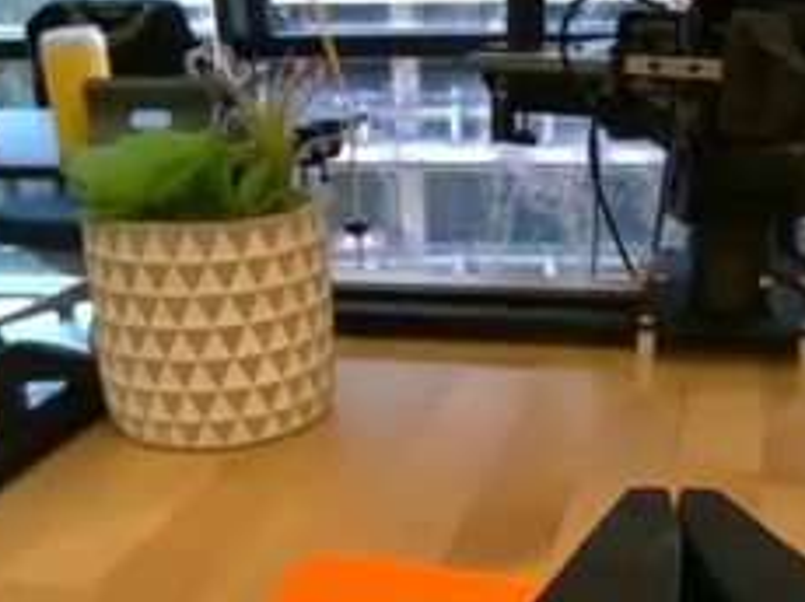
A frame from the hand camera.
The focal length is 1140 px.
Please work out how wide the potted plant is. Measure in centimetres. Round it. Just the number.
13
Where along the depth axis is the potted plant, counting from the camera (centimetres)? Round it. Just the number.
58
